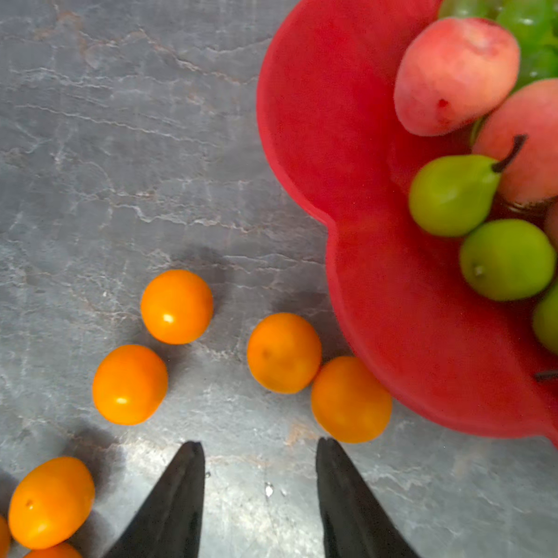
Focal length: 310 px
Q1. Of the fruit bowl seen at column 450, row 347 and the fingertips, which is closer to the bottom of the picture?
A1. the fingertips

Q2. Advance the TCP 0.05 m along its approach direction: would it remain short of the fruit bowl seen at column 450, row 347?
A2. nope

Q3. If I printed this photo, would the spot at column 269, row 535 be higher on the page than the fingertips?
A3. nope

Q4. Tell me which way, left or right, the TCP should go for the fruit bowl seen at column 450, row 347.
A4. right

